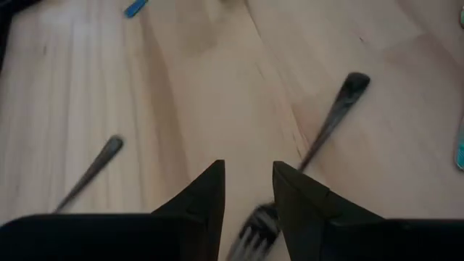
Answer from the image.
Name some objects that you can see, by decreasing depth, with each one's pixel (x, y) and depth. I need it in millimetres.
- metal utensil: [115, 143], 255 mm
- metal fork: [260, 230], 178 mm

